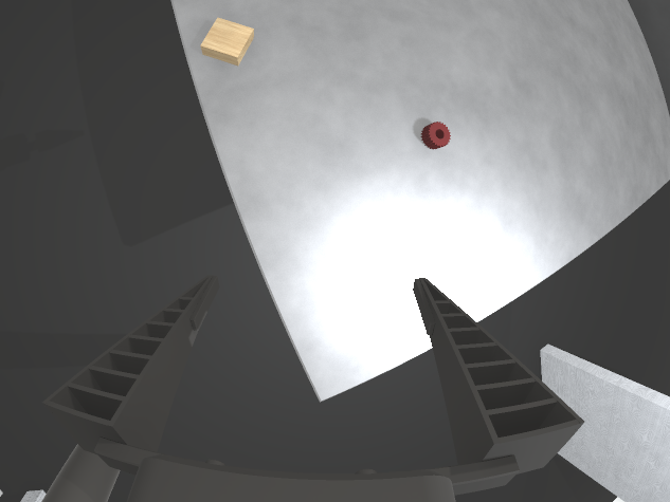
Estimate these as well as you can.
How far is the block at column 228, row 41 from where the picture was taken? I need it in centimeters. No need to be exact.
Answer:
About 24 cm.
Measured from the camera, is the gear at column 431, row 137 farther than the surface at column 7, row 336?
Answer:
No.
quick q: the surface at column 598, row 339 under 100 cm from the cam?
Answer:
No.
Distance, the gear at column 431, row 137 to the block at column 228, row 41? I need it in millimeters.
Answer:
Around 205 mm.
